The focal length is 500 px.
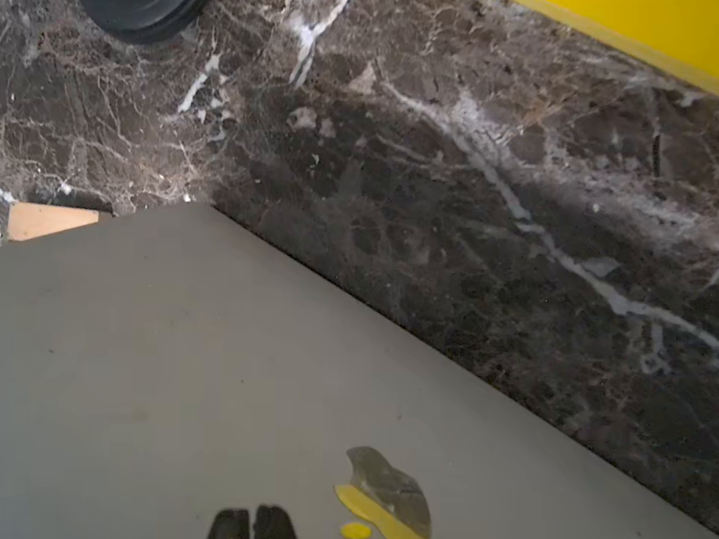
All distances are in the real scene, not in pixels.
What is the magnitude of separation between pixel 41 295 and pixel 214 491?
8.6 cm

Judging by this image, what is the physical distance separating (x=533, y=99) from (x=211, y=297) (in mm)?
174

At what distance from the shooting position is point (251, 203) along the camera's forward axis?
0.911 feet

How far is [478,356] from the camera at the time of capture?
0.261 m

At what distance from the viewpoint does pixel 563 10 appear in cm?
24.5

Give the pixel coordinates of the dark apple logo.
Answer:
(388,498)

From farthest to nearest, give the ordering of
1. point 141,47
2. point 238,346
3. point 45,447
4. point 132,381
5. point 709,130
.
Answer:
point 141,47 → point 709,130 → point 238,346 → point 132,381 → point 45,447

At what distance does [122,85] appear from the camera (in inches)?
11.38

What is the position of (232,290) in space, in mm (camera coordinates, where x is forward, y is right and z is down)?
(212, -56, 9)

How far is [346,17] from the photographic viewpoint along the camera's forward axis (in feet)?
0.877

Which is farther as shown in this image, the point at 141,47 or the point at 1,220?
the point at 1,220

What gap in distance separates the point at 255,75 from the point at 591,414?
0.229 m

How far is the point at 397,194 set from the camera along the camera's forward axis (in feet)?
0.872

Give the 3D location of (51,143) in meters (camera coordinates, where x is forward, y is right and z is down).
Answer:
(0.299, -0.210, -0.080)

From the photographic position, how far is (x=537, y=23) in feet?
0.833

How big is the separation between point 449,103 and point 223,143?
0.124 m

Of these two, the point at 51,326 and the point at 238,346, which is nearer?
the point at 51,326

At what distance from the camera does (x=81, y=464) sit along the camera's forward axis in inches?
4.33
